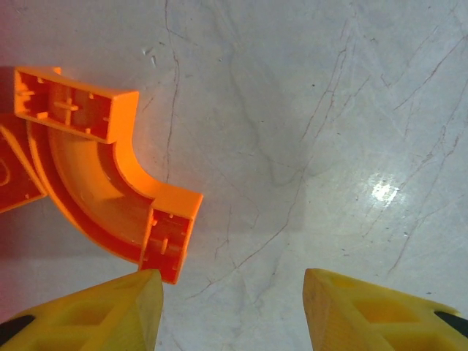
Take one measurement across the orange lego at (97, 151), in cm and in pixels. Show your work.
True size: about 8.5 cm
Edge pixels: (46, 68), (177, 278)
Apparent size = sqrt((177 - 46)^2 + (278 - 68)^2) = 248 px
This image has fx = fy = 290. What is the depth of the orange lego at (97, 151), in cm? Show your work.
Depth = focal length * true size / apparent size = 290 * 8.5 / 248 = 9.9 cm
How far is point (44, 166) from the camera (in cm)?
10.3
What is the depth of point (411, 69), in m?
0.092
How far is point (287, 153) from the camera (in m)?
0.106
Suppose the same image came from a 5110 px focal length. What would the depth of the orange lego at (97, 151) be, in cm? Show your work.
Depth = focal length * true size / apparent size = 5110 * 8.5 / 248 = 175.1 cm
